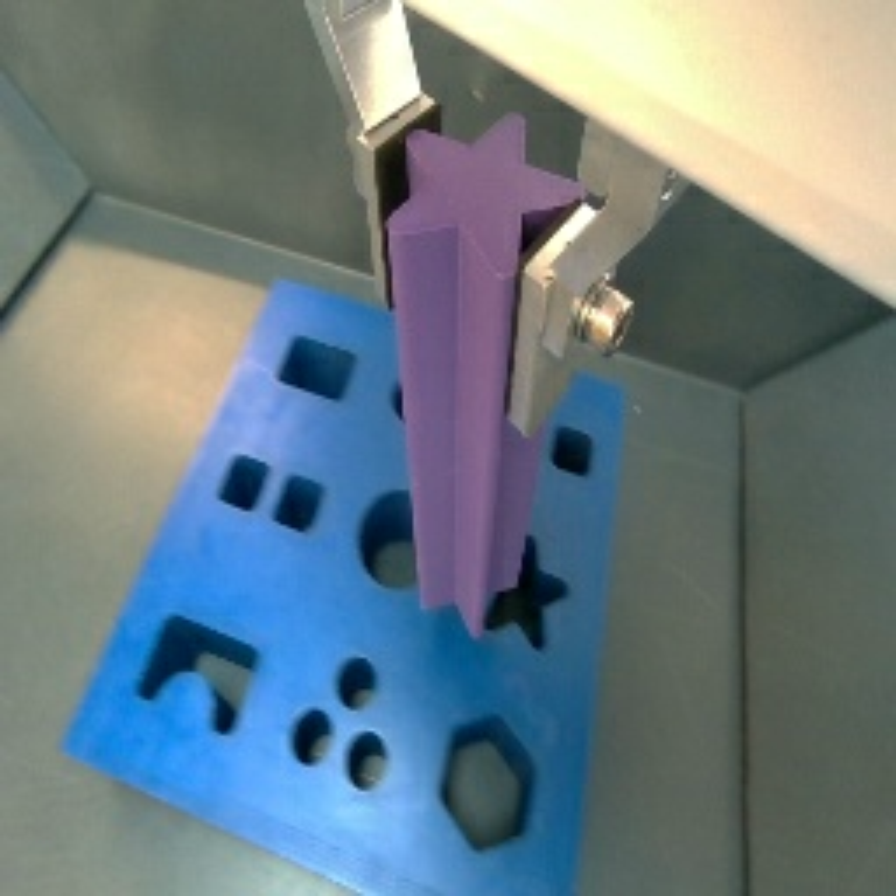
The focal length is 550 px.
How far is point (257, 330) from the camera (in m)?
0.343
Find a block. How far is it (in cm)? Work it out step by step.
Location: (271, 670)
Edge pixels: (160, 532), (595, 675)
Size in the image = √((595 - 160)² + (675 - 532)²) = 458 px
Actual size ≈ 23.0 cm
Depth = focal length · actual size / size in the image = 550 · 23.0 / 458 = 27.6 cm
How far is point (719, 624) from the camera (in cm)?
32.6
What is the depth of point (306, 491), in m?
0.311
